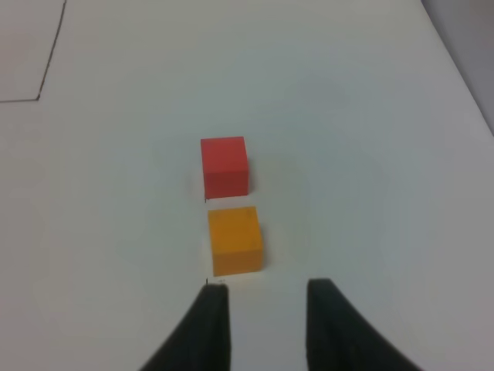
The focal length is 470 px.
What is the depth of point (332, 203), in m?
0.435
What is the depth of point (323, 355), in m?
0.098
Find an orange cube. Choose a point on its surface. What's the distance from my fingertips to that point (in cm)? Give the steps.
Where the fingertips would meet: pixel (258, 303), depth ~ 12.0 cm
Orange cube: pixel (235, 240), depth ~ 36.0 cm
Forward = object depth - fingertip depth = 36.0 - 12.0 = 24.0 cm
Right of the fingertips ~ -1.2 cm
Down from the fingertips ~ 1.2 cm
Total distance = sqrt(forward**2 + right**2 + down**2) = sqrt(24.0**2 + (-1.2)**2 + 1.2**2) = 24.1 cm
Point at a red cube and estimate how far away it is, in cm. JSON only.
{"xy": [225, 164], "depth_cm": 40.4}
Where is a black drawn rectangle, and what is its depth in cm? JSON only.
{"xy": [42, 77], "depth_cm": 52.4}
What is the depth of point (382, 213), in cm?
43.1
